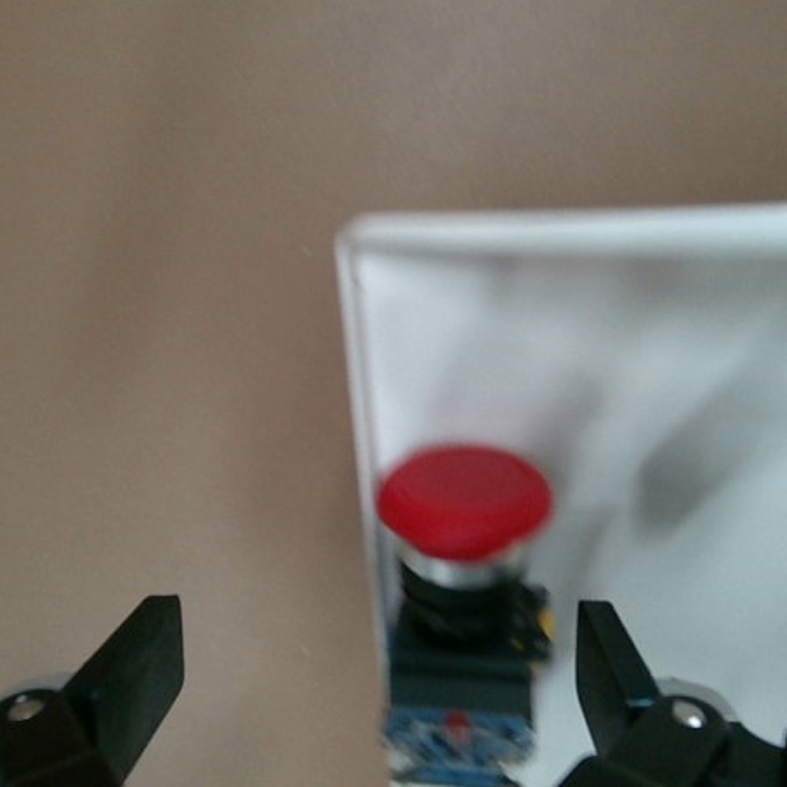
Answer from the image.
Gripper-view vertical move to the red cap: Up
fingertip-to-red cap lateral offset: Right by 2.1 cm
lens-to-red cap distance: 18.2 cm
